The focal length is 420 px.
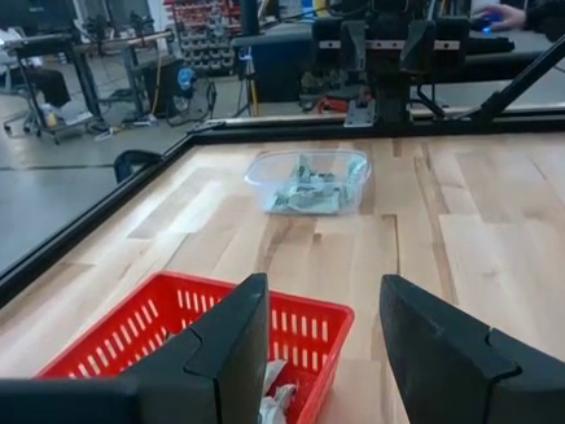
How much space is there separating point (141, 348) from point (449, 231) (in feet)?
1.11

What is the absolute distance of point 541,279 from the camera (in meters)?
0.38

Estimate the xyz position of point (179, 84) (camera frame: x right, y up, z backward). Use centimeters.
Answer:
(-89.2, 110.0, -366.0)

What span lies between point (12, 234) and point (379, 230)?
243.2 cm

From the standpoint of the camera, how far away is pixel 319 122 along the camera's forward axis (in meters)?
0.85

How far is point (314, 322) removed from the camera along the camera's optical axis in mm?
269

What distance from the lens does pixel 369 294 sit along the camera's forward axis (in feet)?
1.27

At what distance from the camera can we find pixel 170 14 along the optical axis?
167.26 inches

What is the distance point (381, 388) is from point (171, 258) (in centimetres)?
27.8

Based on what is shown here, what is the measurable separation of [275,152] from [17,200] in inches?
100.87

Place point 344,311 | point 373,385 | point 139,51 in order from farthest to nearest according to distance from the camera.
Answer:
1. point 139,51
2. point 373,385
3. point 344,311

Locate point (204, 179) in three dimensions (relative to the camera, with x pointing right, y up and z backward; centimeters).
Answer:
(-12.4, 5.1, -66.7)

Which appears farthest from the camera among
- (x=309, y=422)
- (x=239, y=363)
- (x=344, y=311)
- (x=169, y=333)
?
(x=169, y=333)

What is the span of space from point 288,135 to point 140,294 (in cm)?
56.0

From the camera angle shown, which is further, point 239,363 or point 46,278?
point 46,278

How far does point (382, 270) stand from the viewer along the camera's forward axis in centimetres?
41.6

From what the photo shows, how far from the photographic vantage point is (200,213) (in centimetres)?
56.7

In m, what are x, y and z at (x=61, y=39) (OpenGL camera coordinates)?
(-1.860, 1.452, -3.550)

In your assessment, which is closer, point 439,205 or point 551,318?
point 551,318

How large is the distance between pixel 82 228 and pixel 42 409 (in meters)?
0.54

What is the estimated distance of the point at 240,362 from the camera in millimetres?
70

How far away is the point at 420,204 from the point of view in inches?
20.51

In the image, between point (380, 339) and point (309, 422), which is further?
point (380, 339)
